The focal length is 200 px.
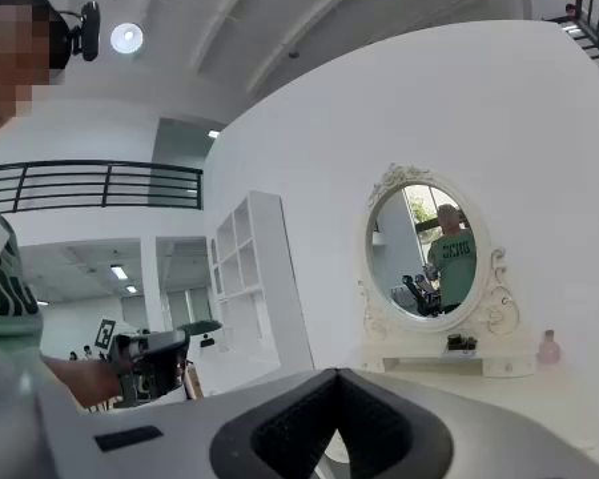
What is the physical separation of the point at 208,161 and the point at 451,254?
3.560 m

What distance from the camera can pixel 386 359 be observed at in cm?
67.5

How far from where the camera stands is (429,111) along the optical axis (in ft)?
2.265

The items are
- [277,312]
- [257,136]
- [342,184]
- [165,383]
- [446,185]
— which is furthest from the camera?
[257,136]

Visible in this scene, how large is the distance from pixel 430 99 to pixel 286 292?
4.259ft

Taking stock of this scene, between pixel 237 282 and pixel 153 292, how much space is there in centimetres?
166.6

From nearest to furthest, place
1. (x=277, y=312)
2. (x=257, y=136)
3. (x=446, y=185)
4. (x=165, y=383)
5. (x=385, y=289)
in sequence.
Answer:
(x=165, y=383) → (x=446, y=185) → (x=385, y=289) → (x=277, y=312) → (x=257, y=136)

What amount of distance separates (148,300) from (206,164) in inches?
88.33

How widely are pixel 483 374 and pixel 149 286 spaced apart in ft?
10.881

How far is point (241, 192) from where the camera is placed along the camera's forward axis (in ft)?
6.700

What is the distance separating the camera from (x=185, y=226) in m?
2.999

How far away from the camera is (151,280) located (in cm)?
245.9

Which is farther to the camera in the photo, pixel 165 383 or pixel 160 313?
pixel 160 313

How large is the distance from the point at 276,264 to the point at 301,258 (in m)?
0.168

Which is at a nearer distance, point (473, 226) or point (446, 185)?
point (473, 226)

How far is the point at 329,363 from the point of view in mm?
1074

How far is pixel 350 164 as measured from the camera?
3.291 feet

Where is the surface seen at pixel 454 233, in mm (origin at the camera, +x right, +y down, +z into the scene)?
(584, -42, 631)

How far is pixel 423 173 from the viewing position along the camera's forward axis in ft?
2.268

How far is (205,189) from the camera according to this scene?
3.221 meters

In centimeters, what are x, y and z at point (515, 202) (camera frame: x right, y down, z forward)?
(70.1, -15.8, 44.3)

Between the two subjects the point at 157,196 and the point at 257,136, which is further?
the point at 157,196

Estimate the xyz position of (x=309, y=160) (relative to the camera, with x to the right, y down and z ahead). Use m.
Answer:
(0.054, -0.501, 1.258)
